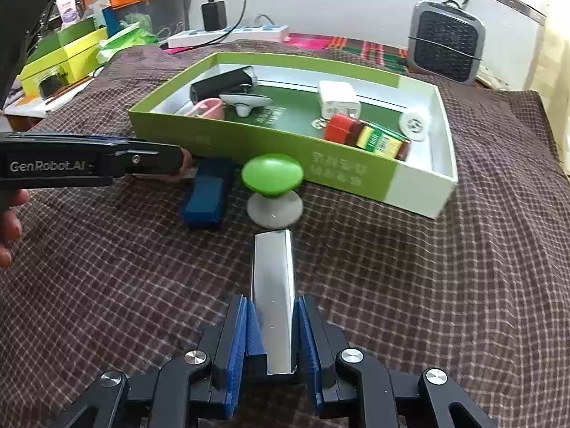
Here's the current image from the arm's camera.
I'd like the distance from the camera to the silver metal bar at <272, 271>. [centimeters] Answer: around 12 cm
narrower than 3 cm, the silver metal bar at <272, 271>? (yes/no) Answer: yes
